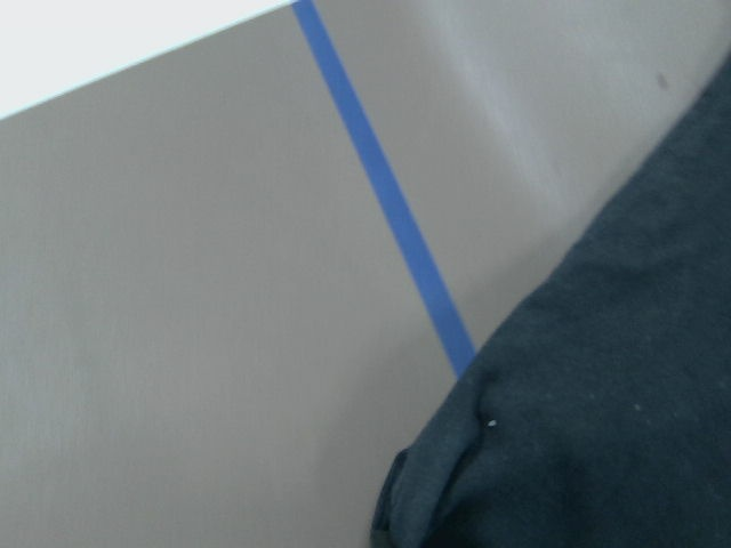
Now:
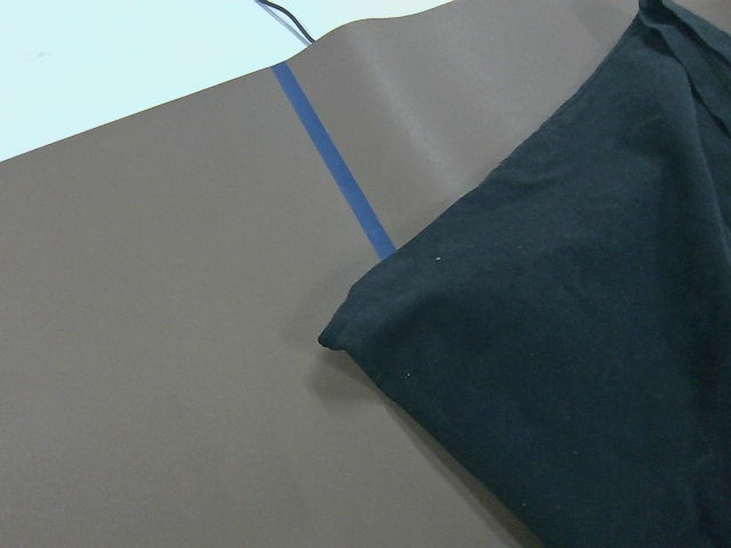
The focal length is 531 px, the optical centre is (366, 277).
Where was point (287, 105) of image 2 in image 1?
[309, 70]
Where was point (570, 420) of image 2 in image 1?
out of view
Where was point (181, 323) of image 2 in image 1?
[145, 362]
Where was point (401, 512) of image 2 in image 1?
out of view
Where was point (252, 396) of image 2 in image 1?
[223, 473]
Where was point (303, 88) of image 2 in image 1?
[332, 47]
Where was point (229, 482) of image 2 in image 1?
out of view
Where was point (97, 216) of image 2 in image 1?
[67, 215]
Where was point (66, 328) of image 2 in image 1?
[15, 357]
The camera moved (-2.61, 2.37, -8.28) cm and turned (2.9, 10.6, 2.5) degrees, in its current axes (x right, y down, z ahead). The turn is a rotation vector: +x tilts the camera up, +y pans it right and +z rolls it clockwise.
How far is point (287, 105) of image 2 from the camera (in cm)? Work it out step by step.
In image 1: (309, 70)
Lens distortion: small
Corrected for the turn = (309, 70) rotated by (-2.9, -10.6, -2.5) degrees = (200, 98)
Shift in x = 200 - 287 = -87 px
Pixels from centre = 200 - 366 = -166 px
Depth = (focal length × move right - pixels from centre × move ahead) / shift = (531 × (-2.61) - (-166) × (-8.28)) / (-87) = (-1385.91 - 1374.48) / (-87) = -2760.39 / (-87) = 31.7 cm
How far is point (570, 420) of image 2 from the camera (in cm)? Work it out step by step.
In image 1: out of view, so can't triangulate
Estimated depth ≈ 25.0 cm
